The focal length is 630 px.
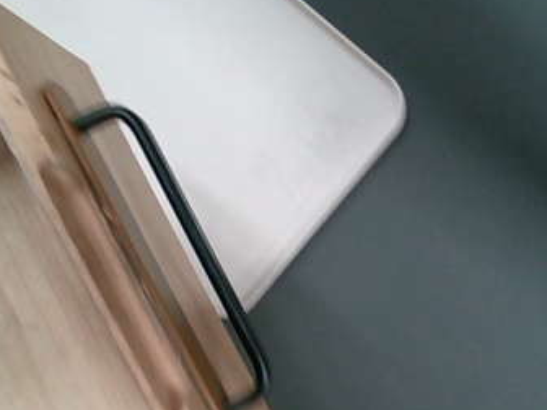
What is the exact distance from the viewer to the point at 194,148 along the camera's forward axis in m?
0.588

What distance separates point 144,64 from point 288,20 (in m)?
0.135

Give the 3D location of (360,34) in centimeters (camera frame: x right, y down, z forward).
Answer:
(7.8, -15.0, 57.1)

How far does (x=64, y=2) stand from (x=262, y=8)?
0.177m

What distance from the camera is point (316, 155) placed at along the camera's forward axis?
57.7 centimetres

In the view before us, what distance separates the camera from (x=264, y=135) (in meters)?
0.582

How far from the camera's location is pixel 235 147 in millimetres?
584

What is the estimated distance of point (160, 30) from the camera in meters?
0.589

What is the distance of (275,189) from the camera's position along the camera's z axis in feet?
1.908

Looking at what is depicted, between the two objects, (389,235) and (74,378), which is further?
(389,235)

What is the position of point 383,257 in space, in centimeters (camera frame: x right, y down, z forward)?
(10.2, 4.9, 57.3)

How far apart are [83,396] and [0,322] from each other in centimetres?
6.6

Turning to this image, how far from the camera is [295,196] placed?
0.580 metres

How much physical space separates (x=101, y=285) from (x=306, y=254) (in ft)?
1.097

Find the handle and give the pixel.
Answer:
[205,254]

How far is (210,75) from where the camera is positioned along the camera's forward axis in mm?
585

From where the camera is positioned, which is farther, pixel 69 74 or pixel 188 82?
pixel 188 82
